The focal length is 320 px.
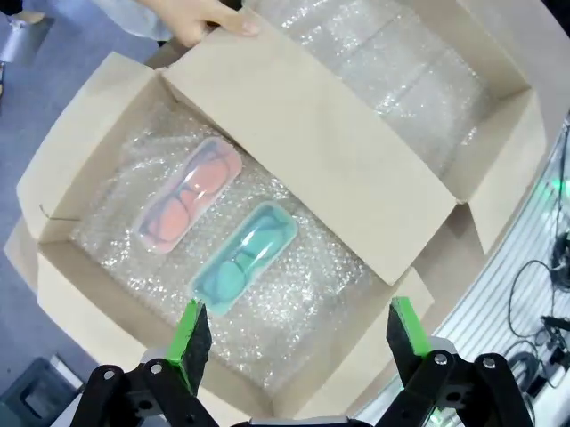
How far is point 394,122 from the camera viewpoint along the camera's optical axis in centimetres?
42.4

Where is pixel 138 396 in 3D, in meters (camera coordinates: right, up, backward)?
(-0.048, -0.058, -0.087)

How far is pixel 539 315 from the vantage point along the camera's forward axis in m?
0.650

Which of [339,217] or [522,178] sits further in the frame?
[522,178]

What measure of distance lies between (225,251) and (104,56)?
144.0 centimetres

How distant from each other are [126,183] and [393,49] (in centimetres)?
43.3

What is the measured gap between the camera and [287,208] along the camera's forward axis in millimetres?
422

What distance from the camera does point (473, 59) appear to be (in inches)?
16.06

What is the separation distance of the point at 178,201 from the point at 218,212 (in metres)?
0.055

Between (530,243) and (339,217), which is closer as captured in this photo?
(339,217)

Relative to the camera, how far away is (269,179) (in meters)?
0.419

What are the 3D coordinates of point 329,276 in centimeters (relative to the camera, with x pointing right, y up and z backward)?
(6.0, -7.8, -42.9)

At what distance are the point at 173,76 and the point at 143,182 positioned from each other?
0.503 feet

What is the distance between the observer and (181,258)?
1.337 ft

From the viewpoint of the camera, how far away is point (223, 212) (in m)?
0.413

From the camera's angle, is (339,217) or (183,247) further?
(183,247)

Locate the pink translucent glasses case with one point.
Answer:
(191, 193)

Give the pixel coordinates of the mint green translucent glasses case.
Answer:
(243, 256)

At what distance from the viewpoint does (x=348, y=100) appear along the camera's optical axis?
32.9cm
